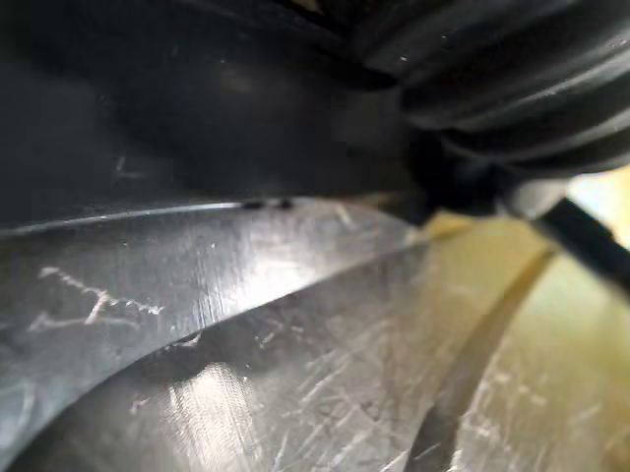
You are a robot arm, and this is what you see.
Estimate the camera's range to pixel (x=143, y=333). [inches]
2.7 in.
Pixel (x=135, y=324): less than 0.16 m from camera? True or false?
True.
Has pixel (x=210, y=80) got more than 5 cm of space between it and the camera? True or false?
True.
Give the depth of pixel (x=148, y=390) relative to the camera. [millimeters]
66 mm.
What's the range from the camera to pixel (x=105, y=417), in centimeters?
6.1 cm.
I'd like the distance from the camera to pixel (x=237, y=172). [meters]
0.076 m.
